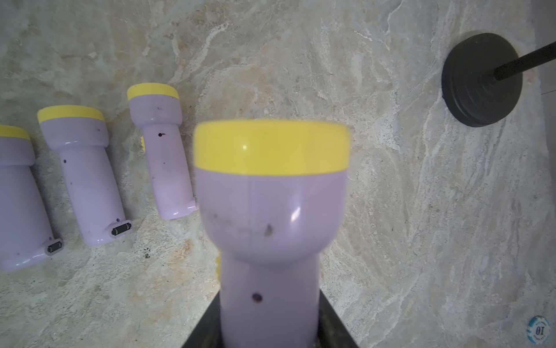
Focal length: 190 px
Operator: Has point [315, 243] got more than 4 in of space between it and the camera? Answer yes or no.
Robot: No
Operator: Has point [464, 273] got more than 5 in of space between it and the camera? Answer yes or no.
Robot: Yes
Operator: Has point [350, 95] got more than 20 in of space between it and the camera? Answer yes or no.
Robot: No
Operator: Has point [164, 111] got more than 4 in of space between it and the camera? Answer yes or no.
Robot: Yes
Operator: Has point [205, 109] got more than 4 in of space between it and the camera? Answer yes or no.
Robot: Yes
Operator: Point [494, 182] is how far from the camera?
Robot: 11.2 in
